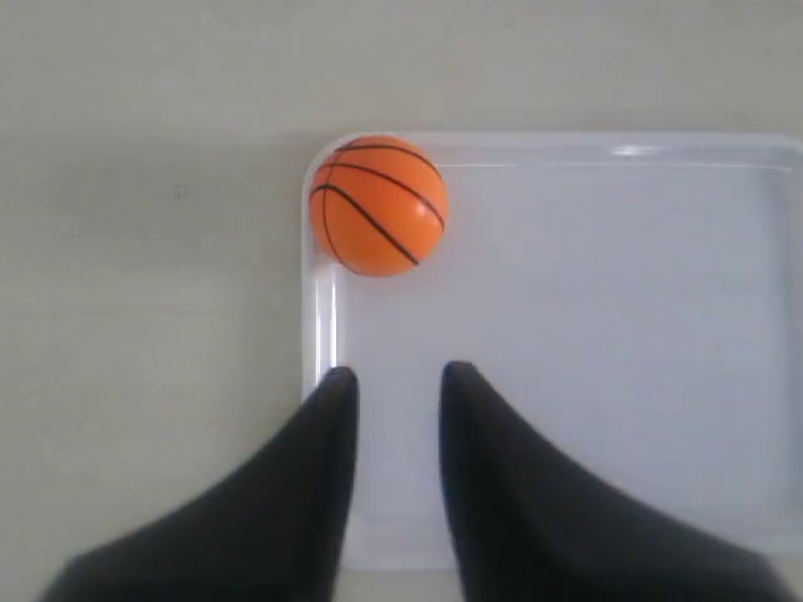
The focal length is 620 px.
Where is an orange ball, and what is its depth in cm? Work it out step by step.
Location: (378, 206)
Opposite edges: (309, 206), (448, 206)
Apparent size = 448 - 309 = 139 px
Actual size: about 5.8 cm
Distance = focal length * actual size / apparent size = 620 * 5.8 / 139 = 25.9 cm
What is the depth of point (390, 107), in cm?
30.7
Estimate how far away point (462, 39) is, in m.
0.314
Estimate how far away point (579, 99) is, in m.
0.314
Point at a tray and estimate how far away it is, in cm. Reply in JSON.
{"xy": [627, 314], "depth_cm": 30.2}
